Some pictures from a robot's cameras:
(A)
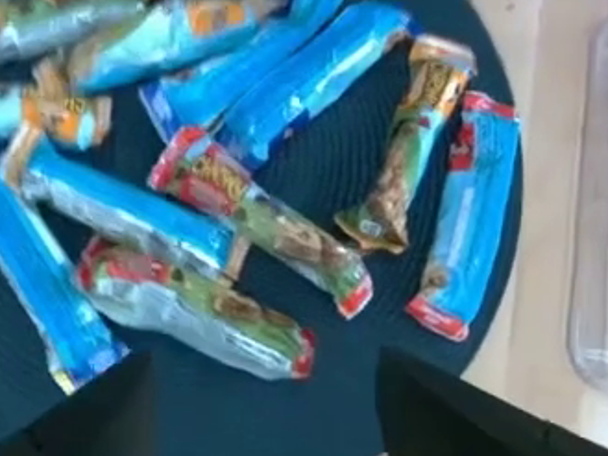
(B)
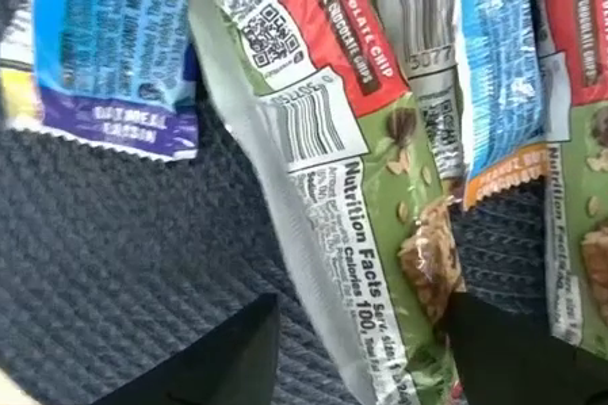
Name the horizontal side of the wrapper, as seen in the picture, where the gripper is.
Right
